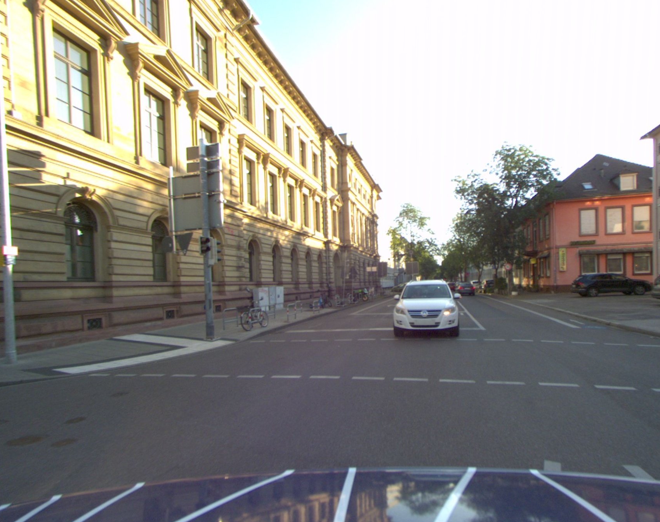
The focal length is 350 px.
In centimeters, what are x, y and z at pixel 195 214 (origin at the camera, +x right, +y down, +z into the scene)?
(-427, -143, 1191)

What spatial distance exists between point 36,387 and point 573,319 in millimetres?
17208

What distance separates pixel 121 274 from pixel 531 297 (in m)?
28.8

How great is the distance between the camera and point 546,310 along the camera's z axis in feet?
57.7

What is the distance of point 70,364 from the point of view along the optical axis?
8.61 metres

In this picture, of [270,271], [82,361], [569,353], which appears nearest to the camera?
[569,353]

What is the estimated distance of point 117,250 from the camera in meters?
12.2

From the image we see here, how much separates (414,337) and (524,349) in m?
3.13

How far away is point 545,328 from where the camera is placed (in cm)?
1164

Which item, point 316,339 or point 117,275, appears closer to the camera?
point 316,339

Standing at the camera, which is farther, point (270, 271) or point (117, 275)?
point (270, 271)

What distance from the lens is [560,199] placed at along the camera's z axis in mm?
30037

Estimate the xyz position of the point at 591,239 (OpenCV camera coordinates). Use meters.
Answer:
(22.98, -1.88, 29.66)

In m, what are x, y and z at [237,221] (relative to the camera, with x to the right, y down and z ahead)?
(-4.75, -1.97, 19.14)

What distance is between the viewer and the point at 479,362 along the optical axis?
6.80 meters

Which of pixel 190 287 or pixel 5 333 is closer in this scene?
pixel 5 333

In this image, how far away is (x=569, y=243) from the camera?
30.1m

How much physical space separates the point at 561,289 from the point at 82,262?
3398 centimetres

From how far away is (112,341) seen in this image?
1138cm

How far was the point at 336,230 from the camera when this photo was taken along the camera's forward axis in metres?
37.9

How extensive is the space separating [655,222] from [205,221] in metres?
29.0

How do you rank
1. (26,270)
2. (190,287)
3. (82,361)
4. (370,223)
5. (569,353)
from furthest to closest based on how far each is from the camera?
(370,223), (190,287), (26,270), (82,361), (569,353)

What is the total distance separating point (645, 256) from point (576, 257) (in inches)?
245
